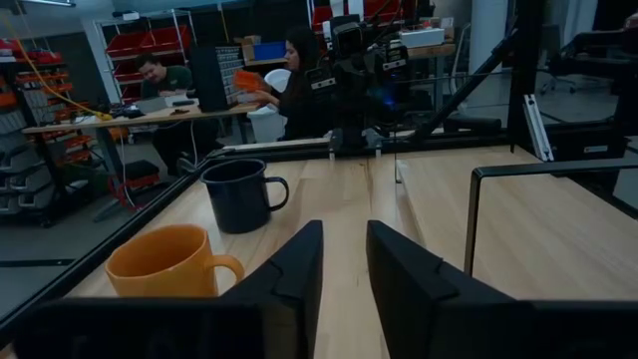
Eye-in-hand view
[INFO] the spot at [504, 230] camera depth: 37.7 cm.
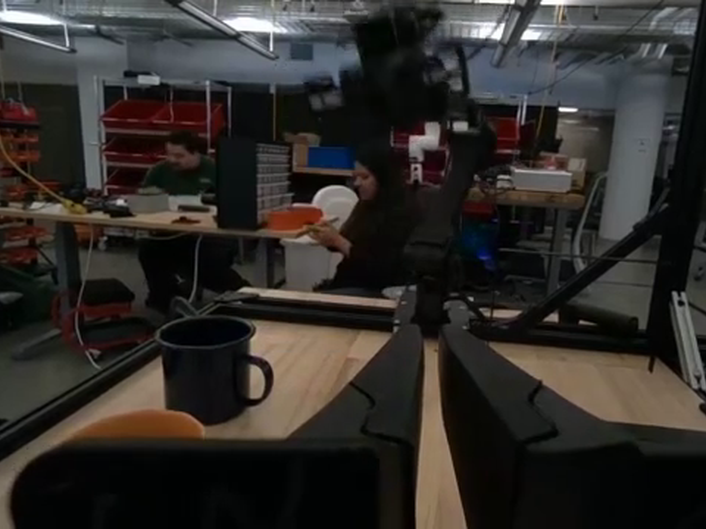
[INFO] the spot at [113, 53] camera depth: 536.8 cm.
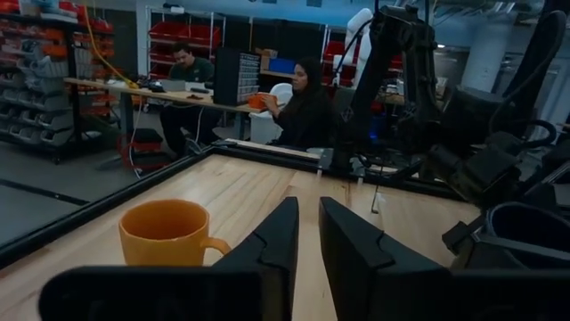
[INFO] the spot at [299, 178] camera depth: 73.8 cm.
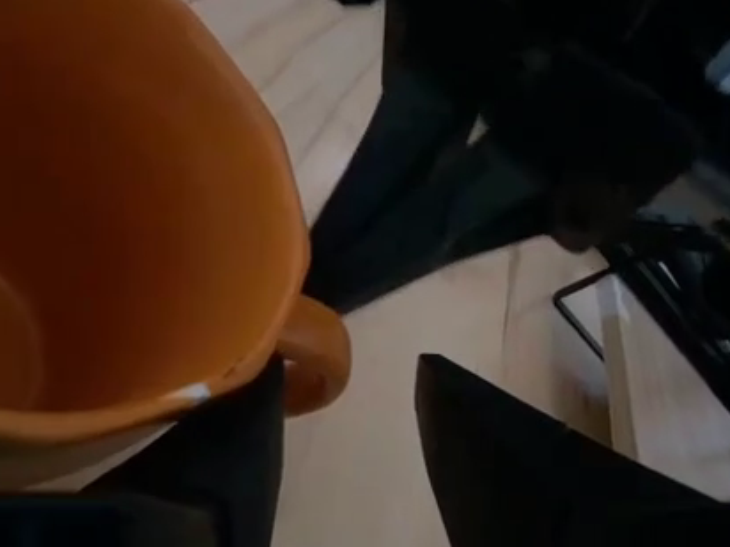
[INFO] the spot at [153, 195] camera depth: 11.0 cm.
